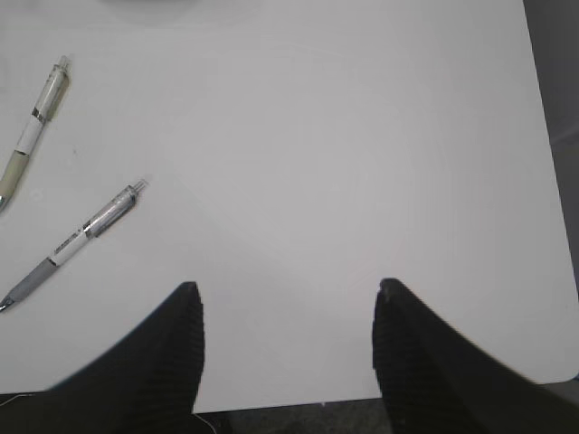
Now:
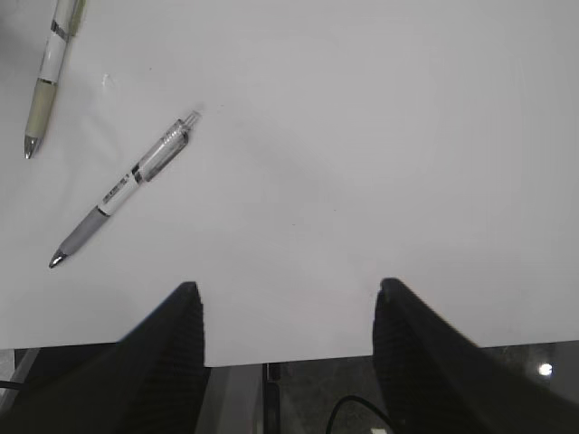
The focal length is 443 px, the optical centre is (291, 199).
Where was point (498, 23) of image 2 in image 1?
[384, 120]
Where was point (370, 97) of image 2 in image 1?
[288, 171]
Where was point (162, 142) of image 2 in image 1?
[112, 203]
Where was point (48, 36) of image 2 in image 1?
[28, 120]
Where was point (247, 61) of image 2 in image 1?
[190, 142]
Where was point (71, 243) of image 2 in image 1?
[21, 290]
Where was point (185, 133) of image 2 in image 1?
[134, 196]
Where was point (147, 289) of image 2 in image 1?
[84, 336]
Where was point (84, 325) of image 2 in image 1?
[21, 371]
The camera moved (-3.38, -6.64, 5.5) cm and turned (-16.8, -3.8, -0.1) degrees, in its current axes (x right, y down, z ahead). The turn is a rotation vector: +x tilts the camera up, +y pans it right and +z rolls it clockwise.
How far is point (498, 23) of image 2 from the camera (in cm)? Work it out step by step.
In image 1: (384, 120)
Lens distortion: small
With the camera's turn undone = (384, 120) rotated by (16.8, 3.8, 0.1) degrees = (427, -29)
Parallax in x = 427 − 498 = -71 px
Pixels from centre = 427 − 291 = 136 px
Depth = (focal length × move right − pixels from centre × move ahead) ÷ parallax = (443 × (-3.38) − 136 × 5.5) ÷ (-71) = (-1497.34 − 748) ÷ (-71) = -2245.34 ÷ (-71) = 31.6 cm
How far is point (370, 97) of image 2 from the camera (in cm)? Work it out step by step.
In image 1: (288, 171)
Lens distortion: small
With the camera's turn undone = (288, 171) rotated by (16.8, 3.8, 0.1) degrees = (319, 34)
Parallax in y = 34 − 97 = -63 px
Pixels from centre = 34 − 199 = -165 px
Depth = (focal length × move down − pixels from centre × move ahead) ÷ parallax = (443 × (-6.64) − (-165) × 5.5) ÷ (-63) = (-2941.52 − (-907.5)) ÷ (-63) = -2034.02 ÷ (-63) = 32.3 cm
